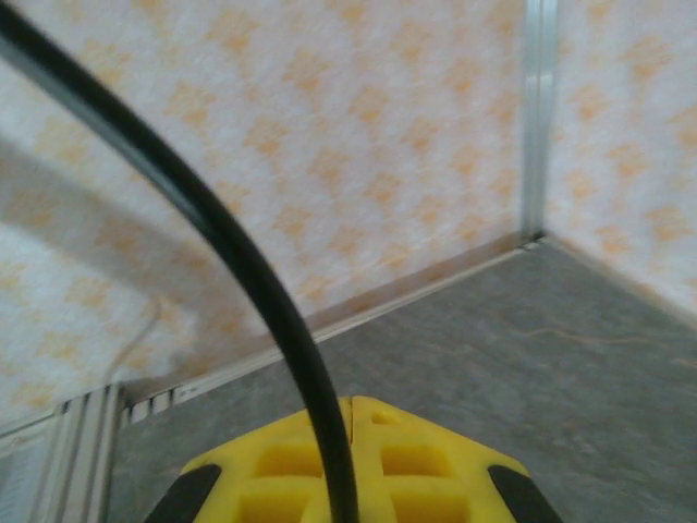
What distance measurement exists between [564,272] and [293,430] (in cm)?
64.9

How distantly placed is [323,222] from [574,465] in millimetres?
424

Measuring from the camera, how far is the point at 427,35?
0.547 metres

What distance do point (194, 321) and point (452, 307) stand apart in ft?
1.258

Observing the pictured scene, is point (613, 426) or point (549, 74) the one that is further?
point (549, 74)

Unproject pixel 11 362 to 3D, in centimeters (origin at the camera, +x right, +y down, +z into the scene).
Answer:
(-46.0, 14.1, 56.8)

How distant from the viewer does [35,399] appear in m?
0.608

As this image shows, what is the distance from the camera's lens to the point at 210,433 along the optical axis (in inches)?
20.81

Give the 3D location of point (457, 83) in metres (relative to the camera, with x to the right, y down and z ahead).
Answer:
(0.147, -0.245, 0.594)

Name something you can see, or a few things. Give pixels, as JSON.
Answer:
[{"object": "single thin black cable", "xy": [234, 257]}]

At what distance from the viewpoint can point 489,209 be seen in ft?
2.383

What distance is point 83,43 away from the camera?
43.1 cm

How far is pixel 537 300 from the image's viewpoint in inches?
23.58

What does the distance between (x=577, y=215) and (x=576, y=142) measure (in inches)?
4.57

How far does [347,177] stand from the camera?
0.608 metres

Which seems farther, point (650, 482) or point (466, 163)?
point (466, 163)

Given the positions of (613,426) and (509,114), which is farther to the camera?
(509,114)

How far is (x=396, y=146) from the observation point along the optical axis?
2.003 ft
